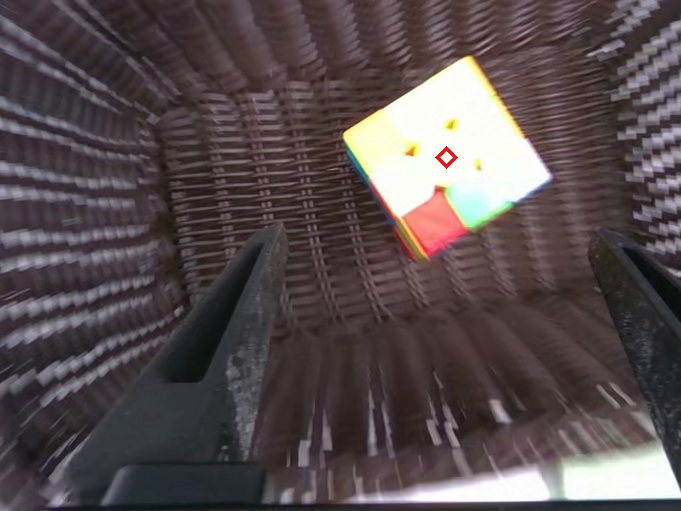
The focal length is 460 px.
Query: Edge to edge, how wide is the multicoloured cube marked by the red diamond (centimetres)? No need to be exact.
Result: 6 centimeters.
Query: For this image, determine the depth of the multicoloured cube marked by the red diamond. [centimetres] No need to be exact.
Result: 18 centimeters.
